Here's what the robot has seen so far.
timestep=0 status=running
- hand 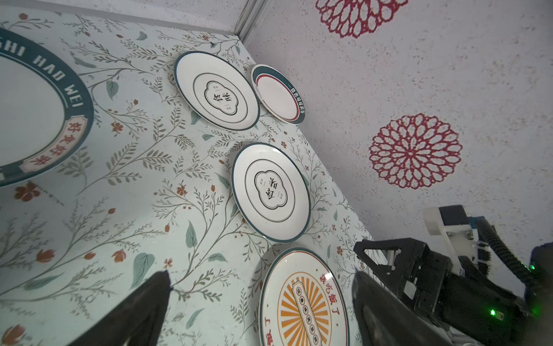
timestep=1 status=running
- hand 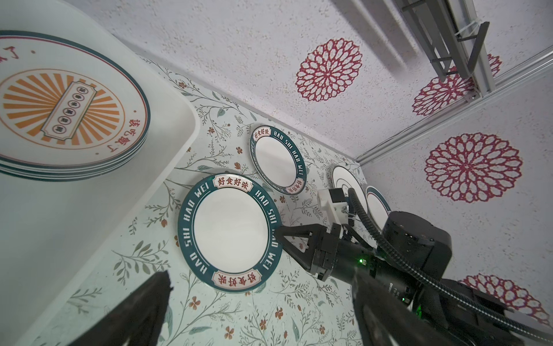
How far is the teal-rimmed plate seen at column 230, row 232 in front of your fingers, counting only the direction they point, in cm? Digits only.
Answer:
18.8
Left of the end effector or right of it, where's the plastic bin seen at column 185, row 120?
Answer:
left
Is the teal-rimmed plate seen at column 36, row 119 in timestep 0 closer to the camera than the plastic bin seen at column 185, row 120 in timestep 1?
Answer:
Yes
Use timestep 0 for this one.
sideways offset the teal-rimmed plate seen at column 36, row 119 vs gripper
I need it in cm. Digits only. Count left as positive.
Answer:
23.5
